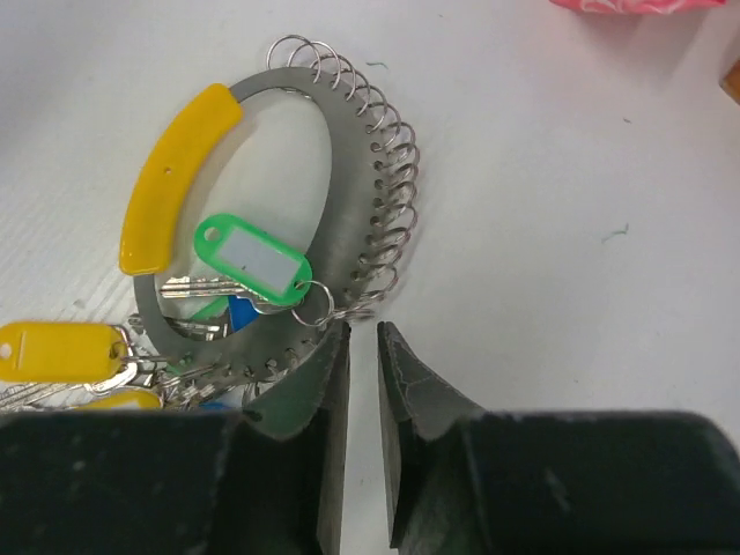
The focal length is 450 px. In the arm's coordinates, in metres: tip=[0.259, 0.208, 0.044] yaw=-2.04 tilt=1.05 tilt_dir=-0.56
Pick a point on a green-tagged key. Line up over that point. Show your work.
Green-tagged key: at (235, 248)
Going straight down, the gripper lands at: (351, 333)
Gap right in the picture ≈ -0.046 m
Gap up in the picture ≈ 0.031 m
Picture right, in the arm's axes = (cos(yaw), sin(yaw)) = (cos(-2.04), sin(-2.04)) = (-0.452, -0.892)
Picture up, in the arm's axes = (-sin(yaw), cos(yaw)) = (0.892, -0.452)
Move = gap right × picture right + gap up × picture up = -0.046 × (-0.452, -0.892) + 0.031 × (0.892, -0.452) = (0.048, 0.027) m
New position = tip + move = (0.259, 0.208) + (0.048, 0.027) = (0.307, 0.235) m
Length of the move = √(0.048² + 0.027²) = 0.055 m
Lined up before moving (within 0.02 m)? 0.055 ≥ 0.02, so no
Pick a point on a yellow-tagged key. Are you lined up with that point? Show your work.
Yellow-tagged key: at (39, 352)
Going straight down, the gripper lands at: (351, 333)
Gap right in the picture ≈ -0.114 m
Gap up in the picture ≈ -0.007 m
Picture right, in the arm's axes = (cos(yaw), sin(yaw)) = (cos(-2.04), sin(-2.04)) = (-0.452, -0.892)
Picture up, in the arm's axes = (-sin(yaw), cos(yaw)) = (0.892, -0.452)
Move = gap right × picture right + gap up × picture up = -0.114 × (-0.452, -0.892) + (-0.007) × (0.892, -0.452) = (0.045, 0.105) m
New position = tip + move = (0.259, 0.208) + (0.045, 0.105) = (0.304, 0.313) m
Length of the move = √(0.045² + 0.105²) = 0.114 m
Lined up (within 0.02 m)? 0.114 ≥ 0.02, so no
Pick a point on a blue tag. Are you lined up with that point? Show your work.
Blue tag: at (243, 312)
Going straight down, the gripper lands at: (351, 333)
Gap right in the picture ≈ -0.042 m
Gap up in the picture ≈ 0.008 m
Picture right, in the arm's axes = (cos(yaw), sin(yaw)) = (cos(-2.04), sin(-2.04)) = (-0.452, -0.892)
Picture up, in the arm's axes = (-sin(yaw), cos(yaw)) = (0.892, -0.452)
Move = gap right × picture right + gap up × picture up = -0.042 × (-0.452, -0.892) + 0.008 × (0.892, -0.452) = (0.026, 0.034) m
New position = tip + move = (0.259, 0.208) + (0.026, 0.034) = (0.285, 0.242) m
Length of the move = √(0.026² + 0.034²) = 0.043 m
Lined up (within 0.02 m)? 0.043 ≥ 0.02, so no
